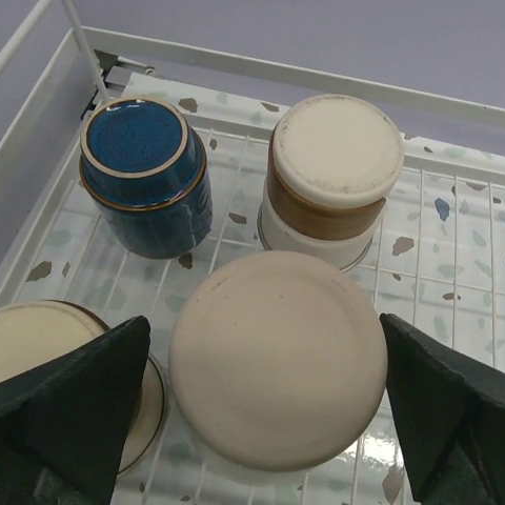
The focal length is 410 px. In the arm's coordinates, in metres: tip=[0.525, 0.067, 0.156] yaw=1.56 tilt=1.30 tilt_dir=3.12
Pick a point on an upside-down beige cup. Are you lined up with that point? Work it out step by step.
Upside-down beige cup: at (279, 337)
Going straight down, the gripper lands at: (265, 323)
Error right in the image ≈ 0.003 m
Error up in the image ≈ -0.014 m
Image right, in the arm's axes = (cos(yaw), sin(yaw)) = (cos(1.56), sin(1.56)) = (0.011, 1.000)
Image up, in the arm's axes = (-sin(yaw), cos(yaw)) = (-1.000, 0.011)
Move = error right * image right + error up * image up = 0.003 * (0.011, 1.000) + (-0.014) * (-1.000, 0.011) = (0.014, 0.003) m
New position = tip + move = (0.525, 0.067) + (0.014, 0.003) = (0.539, 0.070) m
Distance to move = sqrt(0.014^2 + 0.003^2) = 0.014 m
Lined up (within 0.02 m)? 0.014 < 0.02, so yes
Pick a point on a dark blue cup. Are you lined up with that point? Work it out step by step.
Dark blue cup: at (144, 174)
Going straight down, the gripper lands at: (265, 323)
Error right in the image ≈ -0.058 m
Error up in the image ≈ 0.073 m
Image right, in the arm's axes = (cos(yaw), sin(yaw)) = (cos(1.56), sin(1.56)) = (0.011, 1.000)
Image up, in the arm's axes = (-sin(yaw), cos(yaw)) = (-1.000, 0.011)
Move = error right * image right + error up * image up = -0.058 * (0.011, 1.000) + 0.073 * (-1.000, 0.011) = (-0.074, -0.057) m
New position = tip + move = (0.525, 0.067) + (-0.074, -0.057) = (0.451, 0.010) m
Distance to move = sqrt((-0.074)^2 + (-0.057)^2) = 0.093 m
Lined up (within 0.02 m)? 0.093 >= 0.02, so no
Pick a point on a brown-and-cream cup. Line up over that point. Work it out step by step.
Brown-and-cream cup: at (328, 179)
Going straight down, the gripper lands at: (265, 323)
Error right in the image ≈ 0.027 m
Error up in the image ≈ 0.071 m
Image right, in the arm's axes = (cos(yaw), sin(yaw)) = (cos(1.56), sin(1.56)) = (0.011, 1.000)
Image up, in the arm's axes = (-sin(yaw), cos(yaw)) = (-1.000, 0.011)
Move = error right * image right + error up * image up = 0.027 * (0.011, 1.000) + 0.071 * (-1.000, 0.011) = (-0.071, 0.028) m
New position = tip + move = (0.525, 0.067) + (-0.071, 0.028) = (0.454, 0.095) m
Distance to move = sqrt((-0.071)^2 + 0.028^2) = 0.076 m
Already lined up (within 0.02 m)? 0.076 >= 0.02, so no
